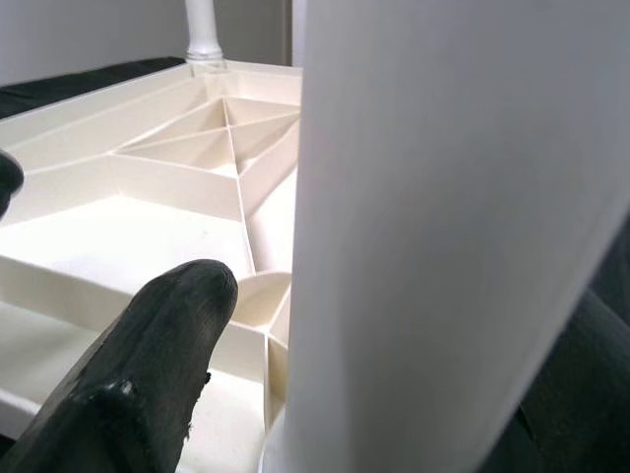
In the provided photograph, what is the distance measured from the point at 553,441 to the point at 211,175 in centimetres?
25.2

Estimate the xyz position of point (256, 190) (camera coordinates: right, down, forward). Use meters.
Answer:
(-0.042, -0.029, 0.291)

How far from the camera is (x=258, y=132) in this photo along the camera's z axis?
0.364 metres

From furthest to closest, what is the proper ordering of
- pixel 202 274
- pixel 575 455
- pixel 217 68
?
pixel 217 68
pixel 202 274
pixel 575 455

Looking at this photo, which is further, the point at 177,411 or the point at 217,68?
the point at 217,68

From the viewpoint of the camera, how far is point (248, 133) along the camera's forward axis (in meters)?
0.360

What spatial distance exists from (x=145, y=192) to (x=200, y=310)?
248 millimetres

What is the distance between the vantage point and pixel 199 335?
0.244 feet

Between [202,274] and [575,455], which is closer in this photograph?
[575,455]

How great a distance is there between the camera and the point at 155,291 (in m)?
0.075

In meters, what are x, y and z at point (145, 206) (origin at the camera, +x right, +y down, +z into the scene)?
(-0.123, -0.017, 0.292)

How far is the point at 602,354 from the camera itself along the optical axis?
6.3 centimetres

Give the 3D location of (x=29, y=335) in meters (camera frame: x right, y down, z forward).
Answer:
(-0.127, 0.047, 0.178)

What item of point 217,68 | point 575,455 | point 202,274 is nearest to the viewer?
point 575,455

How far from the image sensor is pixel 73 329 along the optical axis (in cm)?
18.2

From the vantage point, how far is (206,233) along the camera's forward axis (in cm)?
26.3

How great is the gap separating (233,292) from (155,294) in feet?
0.076

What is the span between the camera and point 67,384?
0.198 feet

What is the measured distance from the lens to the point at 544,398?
0.218 feet

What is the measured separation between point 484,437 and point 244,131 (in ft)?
1.078

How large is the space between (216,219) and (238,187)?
0.028 metres
